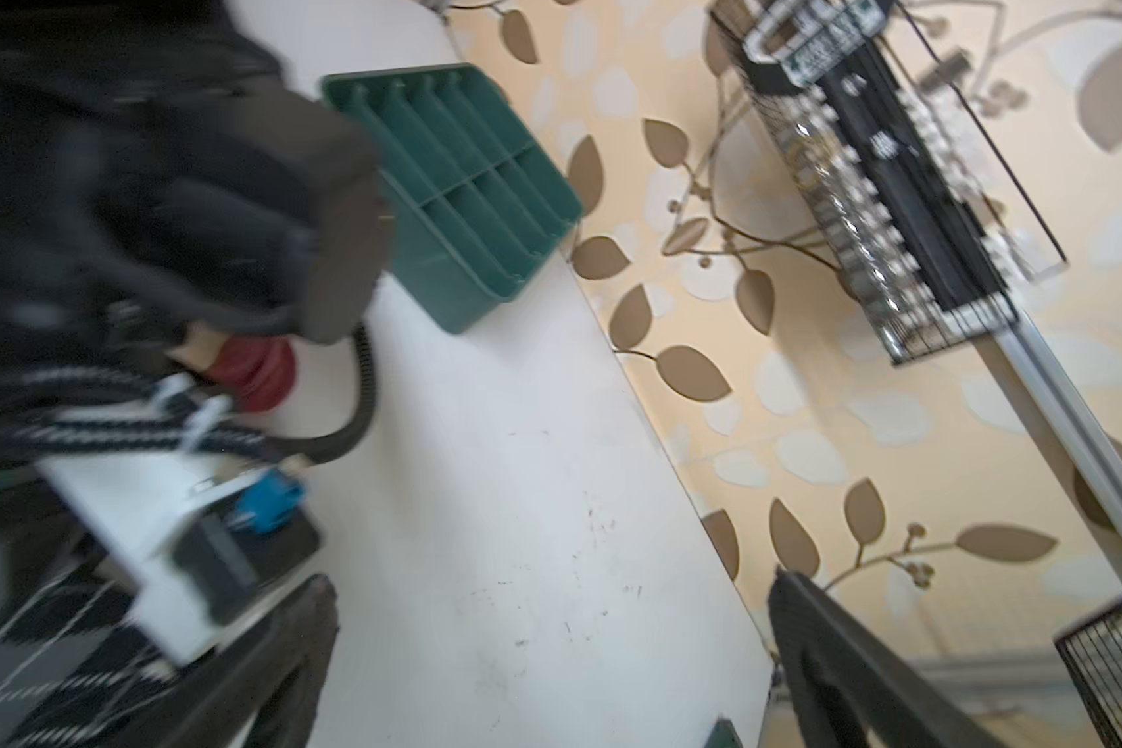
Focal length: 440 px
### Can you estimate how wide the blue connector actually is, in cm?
1.6 centimeters, roughly.

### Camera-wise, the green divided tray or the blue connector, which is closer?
The blue connector is closer.

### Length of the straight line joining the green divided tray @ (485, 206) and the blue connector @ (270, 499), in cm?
It's about 39.1 centimeters.

